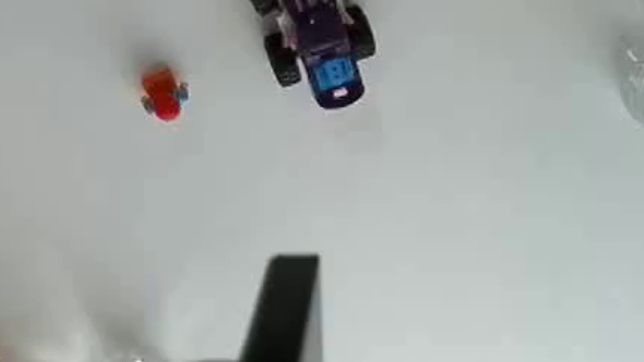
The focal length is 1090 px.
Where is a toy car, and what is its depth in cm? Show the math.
Pixel: (317, 45)
Endpoints: (263, 45), (361, 9)
Apparent size = sqrt((361 - 263)^2 + (45 - 9)^2) = 104 px
Actual size: about 5.2 cm
Distance from the camera = focal length * actual size / apparent size = 1090 * 5.2 / 104 = 54.5 cm
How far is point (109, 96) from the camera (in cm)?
54.4
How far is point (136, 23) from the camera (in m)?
0.533
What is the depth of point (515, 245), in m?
0.650
